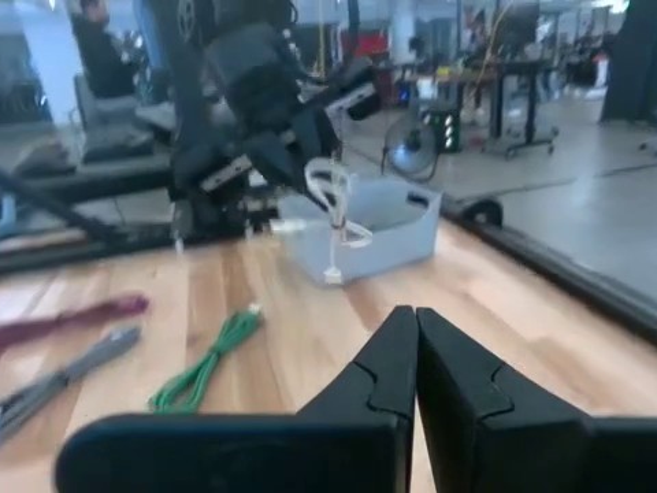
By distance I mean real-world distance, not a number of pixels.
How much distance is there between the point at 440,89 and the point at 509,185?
59.67 inches

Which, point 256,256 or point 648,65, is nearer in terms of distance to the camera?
point 256,256

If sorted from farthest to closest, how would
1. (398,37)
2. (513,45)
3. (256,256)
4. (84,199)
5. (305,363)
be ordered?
1. (398,37)
2. (513,45)
3. (84,199)
4. (256,256)
5. (305,363)

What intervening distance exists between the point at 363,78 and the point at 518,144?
506.4 cm

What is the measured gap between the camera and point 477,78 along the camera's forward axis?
177.81 inches

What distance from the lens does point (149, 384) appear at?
1.347 feet

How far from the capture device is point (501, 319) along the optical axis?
0.44 metres

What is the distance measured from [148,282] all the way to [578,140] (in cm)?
561.3

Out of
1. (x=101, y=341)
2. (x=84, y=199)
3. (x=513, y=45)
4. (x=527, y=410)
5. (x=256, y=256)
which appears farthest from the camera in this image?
(x=513, y=45)

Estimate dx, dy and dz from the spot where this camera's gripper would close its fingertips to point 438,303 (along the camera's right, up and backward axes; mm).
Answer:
(100, -43, -377)

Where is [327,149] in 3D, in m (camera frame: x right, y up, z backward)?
(0.000, 0.081, -0.378)

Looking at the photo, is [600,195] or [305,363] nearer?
[305,363]

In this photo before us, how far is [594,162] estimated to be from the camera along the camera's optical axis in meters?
4.21

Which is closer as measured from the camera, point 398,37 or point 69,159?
point 69,159

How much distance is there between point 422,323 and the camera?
94 mm

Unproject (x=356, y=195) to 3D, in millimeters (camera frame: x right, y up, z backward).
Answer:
(43, 75, -661)

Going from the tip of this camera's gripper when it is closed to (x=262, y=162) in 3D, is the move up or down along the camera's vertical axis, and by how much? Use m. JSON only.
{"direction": "up", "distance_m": 0.087}

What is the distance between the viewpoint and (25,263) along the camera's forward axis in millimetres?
676

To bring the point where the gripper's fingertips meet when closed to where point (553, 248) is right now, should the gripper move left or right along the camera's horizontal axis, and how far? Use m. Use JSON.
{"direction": "right", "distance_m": 1.339}

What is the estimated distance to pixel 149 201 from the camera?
990 millimetres

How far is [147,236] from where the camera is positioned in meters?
0.71

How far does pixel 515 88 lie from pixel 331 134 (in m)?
5.20

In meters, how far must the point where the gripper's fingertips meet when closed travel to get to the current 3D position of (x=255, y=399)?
0.30

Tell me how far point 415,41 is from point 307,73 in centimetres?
485.8

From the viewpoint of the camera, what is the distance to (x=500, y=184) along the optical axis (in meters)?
3.87

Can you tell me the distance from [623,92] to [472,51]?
86.85 inches

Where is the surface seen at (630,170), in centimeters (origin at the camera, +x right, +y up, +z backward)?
(280.8, 71.0, -391.0)
